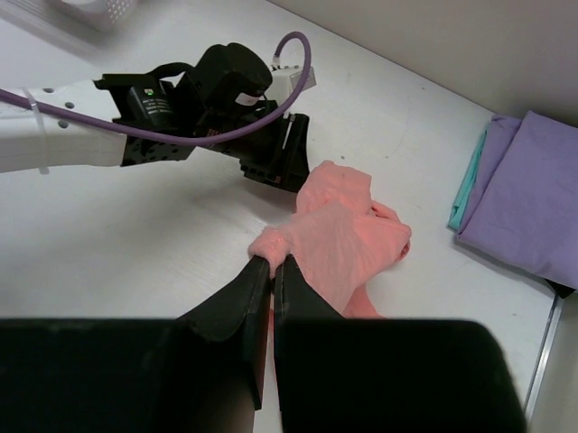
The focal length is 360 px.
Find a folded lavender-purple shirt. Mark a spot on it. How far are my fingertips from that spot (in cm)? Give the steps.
Where the fingertips would meet: at (274, 261), depth ≈ 14.9 cm
Folded lavender-purple shirt: at (524, 194), depth ≈ 51.6 cm
Ahead = object depth - fingertip depth = 51.6 - 14.9 = 36.7 cm
Right of the fingertips ≈ 35.3 cm
Down from the fingertips ≈ -5.7 cm
Distance = sqrt(ahead^2 + right^2 + down^2) = sqrt(36.7^2 + 35.3^2 + (-5.7)^2) = 51.2 cm
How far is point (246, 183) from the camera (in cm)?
55.3
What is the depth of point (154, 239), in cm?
51.9
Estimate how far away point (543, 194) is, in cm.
50.9
